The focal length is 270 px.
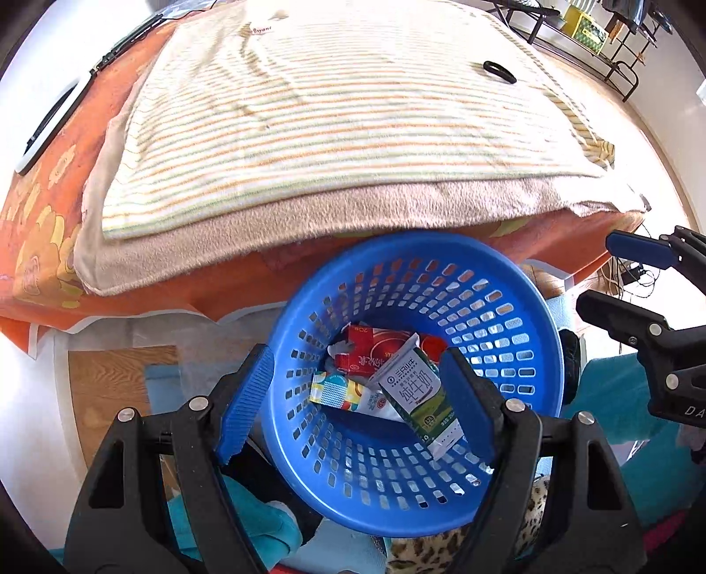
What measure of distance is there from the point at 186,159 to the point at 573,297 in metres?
0.71

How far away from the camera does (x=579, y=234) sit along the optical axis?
25.3cm

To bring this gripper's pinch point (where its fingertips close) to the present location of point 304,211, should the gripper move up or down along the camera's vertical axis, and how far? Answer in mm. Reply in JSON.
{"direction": "up", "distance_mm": 71}

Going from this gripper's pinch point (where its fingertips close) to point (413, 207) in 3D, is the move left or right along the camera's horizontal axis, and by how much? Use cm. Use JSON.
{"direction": "right", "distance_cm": 3.4}

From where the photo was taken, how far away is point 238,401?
77 mm

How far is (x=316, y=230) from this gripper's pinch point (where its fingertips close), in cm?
6.4

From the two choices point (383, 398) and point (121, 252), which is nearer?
point (121, 252)

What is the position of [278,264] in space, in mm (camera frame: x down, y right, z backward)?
(-11, -58, -202)

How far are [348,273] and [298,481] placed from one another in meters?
0.16

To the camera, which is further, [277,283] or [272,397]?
[277,283]

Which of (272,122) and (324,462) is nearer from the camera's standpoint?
(272,122)

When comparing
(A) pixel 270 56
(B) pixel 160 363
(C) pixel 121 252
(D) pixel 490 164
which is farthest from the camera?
(B) pixel 160 363

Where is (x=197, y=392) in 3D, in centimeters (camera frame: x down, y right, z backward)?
(19.3, -26.6, -37.8)

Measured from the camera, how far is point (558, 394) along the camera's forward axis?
17.1cm

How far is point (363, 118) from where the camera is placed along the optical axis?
0.17 meters

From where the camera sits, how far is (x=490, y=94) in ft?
0.63

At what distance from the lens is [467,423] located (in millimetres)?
78

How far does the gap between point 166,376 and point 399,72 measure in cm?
55.6

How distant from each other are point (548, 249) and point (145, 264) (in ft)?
1.44

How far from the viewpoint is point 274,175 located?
0.14 metres

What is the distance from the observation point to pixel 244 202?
0.14 m

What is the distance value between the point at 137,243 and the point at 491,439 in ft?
0.67

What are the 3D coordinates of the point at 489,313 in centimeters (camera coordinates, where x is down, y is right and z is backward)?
(3.6, 14.3, -26.0)

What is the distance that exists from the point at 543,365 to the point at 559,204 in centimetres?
14.2

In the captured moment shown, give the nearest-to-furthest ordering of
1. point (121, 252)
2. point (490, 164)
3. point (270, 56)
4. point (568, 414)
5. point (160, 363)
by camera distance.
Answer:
point (121, 252), point (490, 164), point (270, 56), point (568, 414), point (160, 363)

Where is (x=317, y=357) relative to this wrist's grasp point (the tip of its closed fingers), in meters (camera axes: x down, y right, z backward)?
(0.068, -0.047, -0.212)

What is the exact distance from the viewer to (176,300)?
22.4 centimetres
